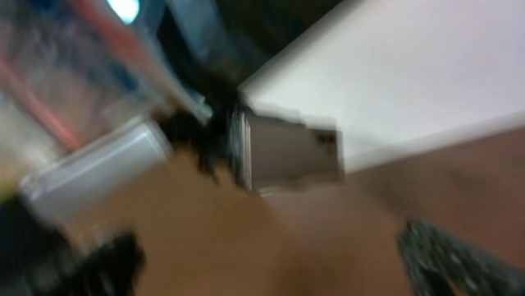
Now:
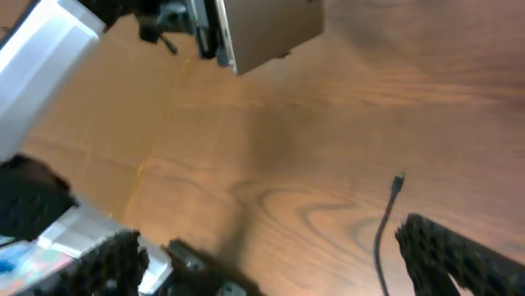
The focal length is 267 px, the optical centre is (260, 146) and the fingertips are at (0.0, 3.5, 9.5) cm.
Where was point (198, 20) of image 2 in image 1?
[234, 154]
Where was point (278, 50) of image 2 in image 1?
[290, 173]
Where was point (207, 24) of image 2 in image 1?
[237, 153]
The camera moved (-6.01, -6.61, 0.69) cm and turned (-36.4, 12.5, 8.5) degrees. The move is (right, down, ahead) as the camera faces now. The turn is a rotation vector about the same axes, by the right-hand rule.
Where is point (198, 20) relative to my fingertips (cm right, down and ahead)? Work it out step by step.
Same point in image 1: (234, 154)
Lens distortion: small
Corrected for the turn = (234, 154) rotated by (36.4, -12.5, -8.5) degrees = (145, -33)
Parallax in x = 145 - 198 = -53 px
Pixels from centre = 145 - 260 = -115 px
Depth = (focal length · move right - pixels from centre · move ahead) / parallax = (267 · (-6.01) - (-115) · 0.69) / (-53) = (-1604.67 - (-79.35)) / (-53) = -1525.32 / (-53) = 28.8 cm
Right of the camera ≈ -6.7 cm
Down from the camera ≈ -13.7 cm
Offset = (right, down, depth) - fingertips = (-6.7, -13.7, 28.8) - (0.0, 3.5, 9.5) = (-6.7, -17.2, 19.3) cm
Between the fingers? no
